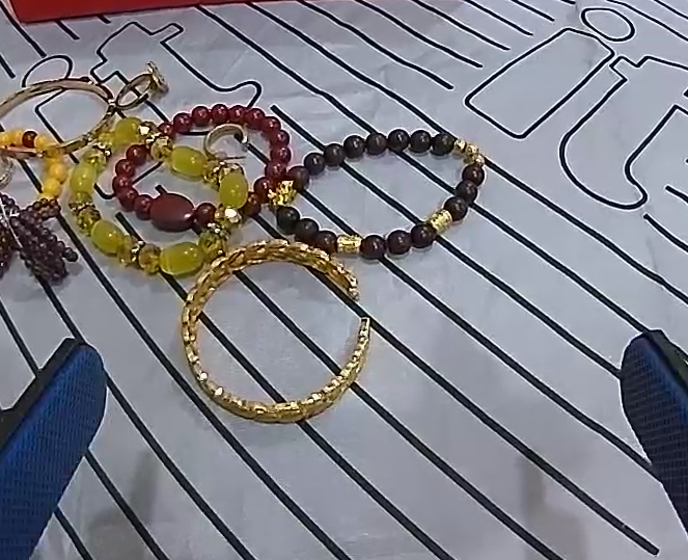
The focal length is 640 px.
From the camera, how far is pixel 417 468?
0.558ft

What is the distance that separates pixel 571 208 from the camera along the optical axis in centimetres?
21.1

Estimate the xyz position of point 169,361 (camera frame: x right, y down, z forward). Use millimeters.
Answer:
(-53, 26, 192)

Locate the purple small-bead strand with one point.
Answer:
(5, 241)

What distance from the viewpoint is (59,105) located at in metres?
0.26

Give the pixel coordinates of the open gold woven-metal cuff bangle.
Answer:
[274, 338]

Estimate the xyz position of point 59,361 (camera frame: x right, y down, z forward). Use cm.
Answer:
(-5.0, 1.6, 10.5)

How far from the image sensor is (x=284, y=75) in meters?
0.26

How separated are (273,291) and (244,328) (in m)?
0.01

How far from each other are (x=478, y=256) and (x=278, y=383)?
0.247ft

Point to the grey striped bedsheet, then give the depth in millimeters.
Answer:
(569, 276), 197 millimeters

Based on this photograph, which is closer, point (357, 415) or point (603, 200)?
point (357, 415)

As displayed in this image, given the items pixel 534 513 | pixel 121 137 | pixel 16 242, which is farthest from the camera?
pixel 121 137

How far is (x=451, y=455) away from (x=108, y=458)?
0.318ft

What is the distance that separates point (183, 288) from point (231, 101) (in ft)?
0.28

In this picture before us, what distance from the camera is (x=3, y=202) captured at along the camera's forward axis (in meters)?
0.21

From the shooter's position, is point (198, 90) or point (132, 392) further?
point (198, 90)

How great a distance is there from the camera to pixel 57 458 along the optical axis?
98 mm

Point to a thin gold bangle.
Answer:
(46, 113)

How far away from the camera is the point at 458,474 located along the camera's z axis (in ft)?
0.55

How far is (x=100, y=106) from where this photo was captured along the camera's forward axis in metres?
0.26
